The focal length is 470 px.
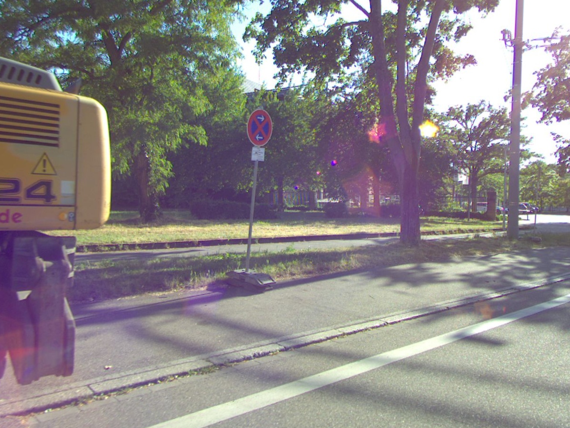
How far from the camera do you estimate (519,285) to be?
9758 millimetres

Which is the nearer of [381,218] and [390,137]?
[390,137]

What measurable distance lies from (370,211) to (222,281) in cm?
2319

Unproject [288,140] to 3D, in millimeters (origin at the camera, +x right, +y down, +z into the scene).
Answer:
(236, -5519, 36491)

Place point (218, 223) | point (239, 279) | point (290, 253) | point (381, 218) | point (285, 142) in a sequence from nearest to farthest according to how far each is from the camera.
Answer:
point (239, 279)
point (290, 253)
point (218, 223)
point (381, 218)
point (285, 142)

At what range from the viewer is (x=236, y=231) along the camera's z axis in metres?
15.4

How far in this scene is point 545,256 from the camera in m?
14.7

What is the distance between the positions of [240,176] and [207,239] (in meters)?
31.4

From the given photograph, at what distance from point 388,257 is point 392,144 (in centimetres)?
437

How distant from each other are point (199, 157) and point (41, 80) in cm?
3709

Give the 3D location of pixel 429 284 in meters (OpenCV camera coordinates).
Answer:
(2.76, 1.30, 9.29)

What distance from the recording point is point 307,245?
13.1m

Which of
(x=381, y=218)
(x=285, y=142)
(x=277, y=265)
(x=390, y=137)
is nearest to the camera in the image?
(x=277, y=265)

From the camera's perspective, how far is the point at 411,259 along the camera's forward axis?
40.2ft

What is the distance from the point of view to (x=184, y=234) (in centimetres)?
1329

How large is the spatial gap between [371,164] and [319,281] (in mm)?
23444

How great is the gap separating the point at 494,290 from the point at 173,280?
233 inches

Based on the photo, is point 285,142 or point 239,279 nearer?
point 239,279

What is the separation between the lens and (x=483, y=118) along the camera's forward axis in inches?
1458

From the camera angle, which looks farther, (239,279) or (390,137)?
(390,137)

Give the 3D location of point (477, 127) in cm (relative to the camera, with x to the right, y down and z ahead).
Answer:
(1456, -628, 3666)

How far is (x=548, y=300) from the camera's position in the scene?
8355 millimetres

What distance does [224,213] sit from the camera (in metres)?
22.2
